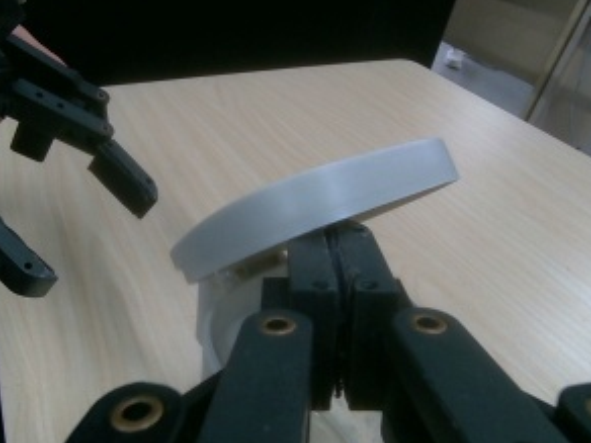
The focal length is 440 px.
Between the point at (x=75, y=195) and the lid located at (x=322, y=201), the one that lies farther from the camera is the point at (x=75, y=195).
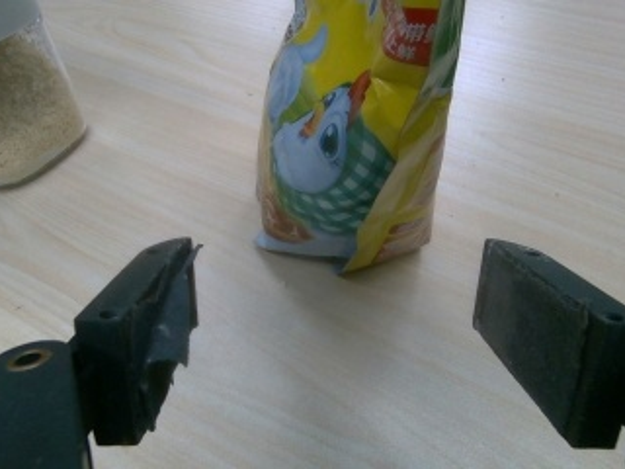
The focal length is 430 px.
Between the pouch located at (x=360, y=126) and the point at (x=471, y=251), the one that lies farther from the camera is the point at (x=471, y=251).
